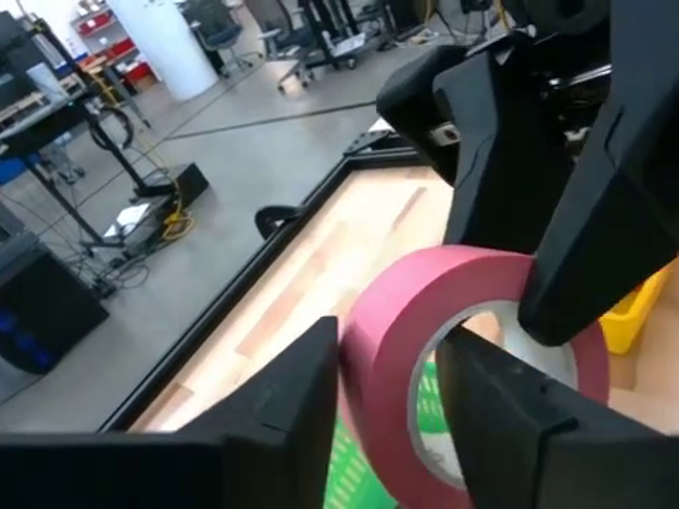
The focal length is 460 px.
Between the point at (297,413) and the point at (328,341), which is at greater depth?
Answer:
The point at (328,341).
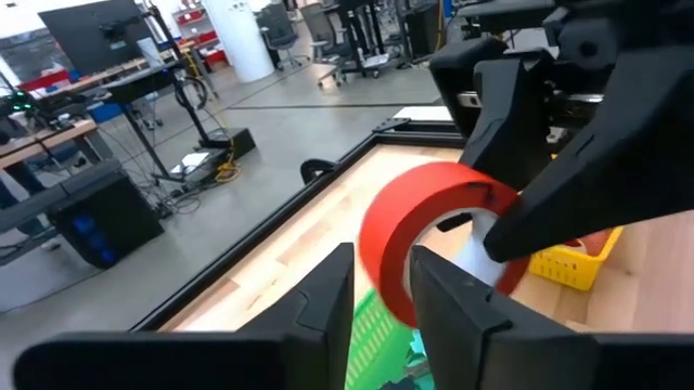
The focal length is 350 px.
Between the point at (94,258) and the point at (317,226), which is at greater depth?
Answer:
The point at (94,258).
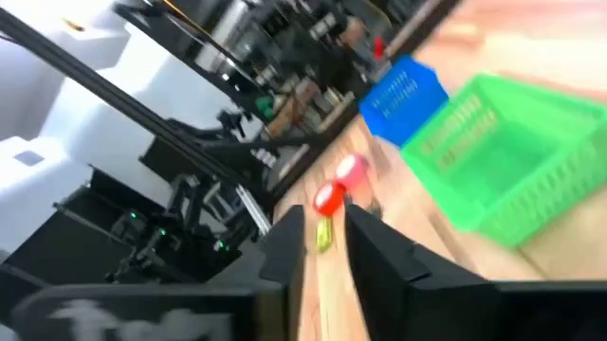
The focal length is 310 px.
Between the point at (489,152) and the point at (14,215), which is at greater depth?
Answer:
The point at (14,215).
